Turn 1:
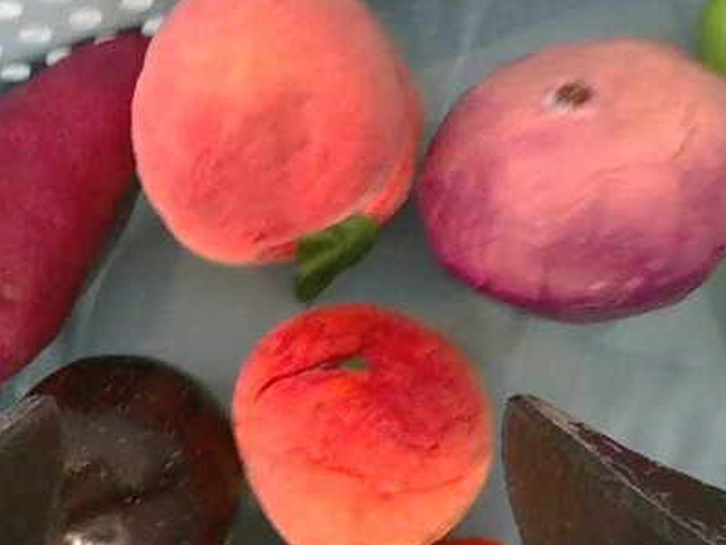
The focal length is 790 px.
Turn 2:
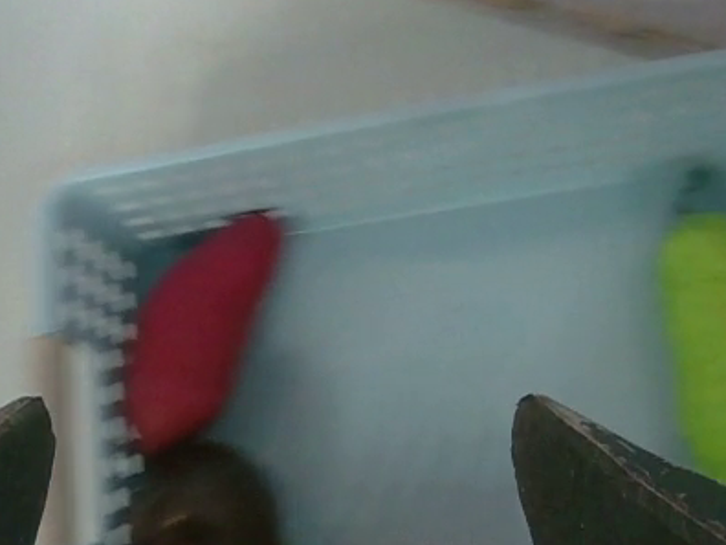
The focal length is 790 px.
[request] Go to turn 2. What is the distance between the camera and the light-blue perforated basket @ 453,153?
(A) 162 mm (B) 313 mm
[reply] (B)
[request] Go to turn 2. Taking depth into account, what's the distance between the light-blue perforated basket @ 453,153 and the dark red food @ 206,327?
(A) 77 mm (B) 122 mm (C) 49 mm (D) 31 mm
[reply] (B)
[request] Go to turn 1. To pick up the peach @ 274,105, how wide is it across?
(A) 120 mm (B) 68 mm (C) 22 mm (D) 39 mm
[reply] (B)
